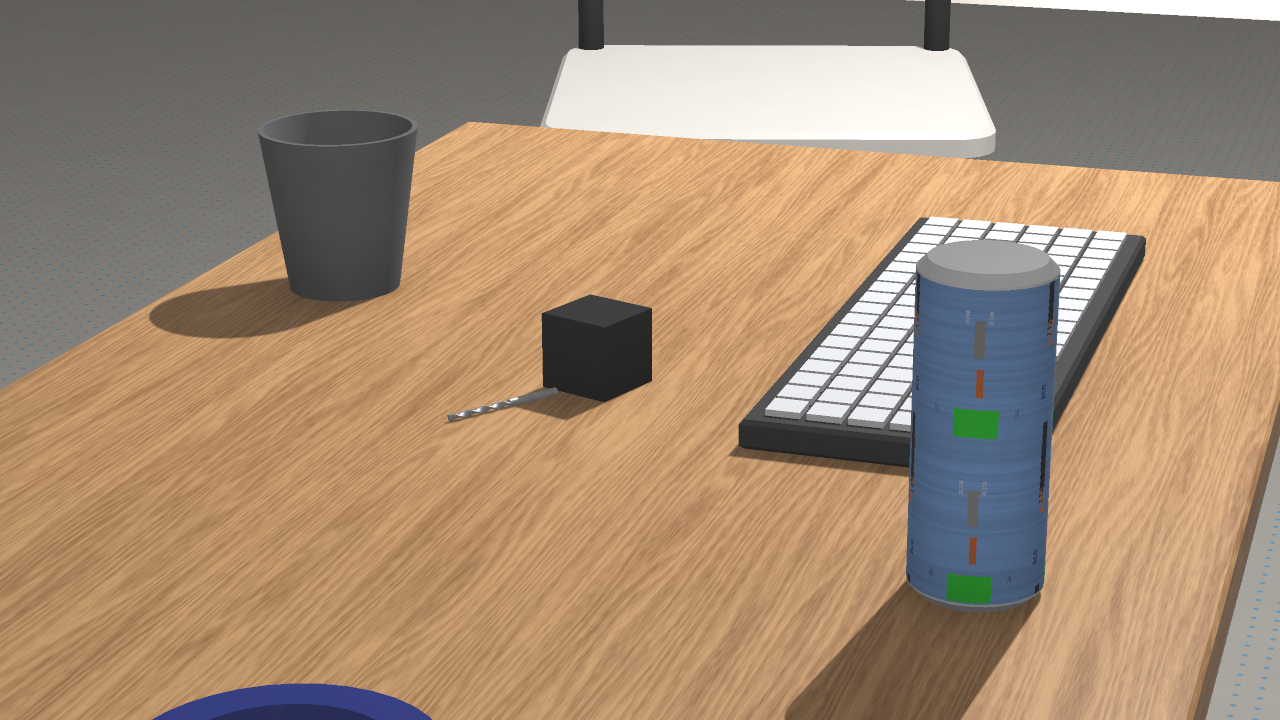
Query: camera to the cube at pixel (597, 347) distance pls
Give it in m. Round it. Answer in JSON.
Result: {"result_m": 1.15}
Query: Depth of the cup at pixel (341, 199) from the viewer in m? Round it. Answer in JSON.
Result: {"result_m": 1.28}
Query: Tell which is farther away: the can at pixel (981, 423) or pixel (871, 394). Answer in JSON.
Result: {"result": "pixel (871, 394)"}
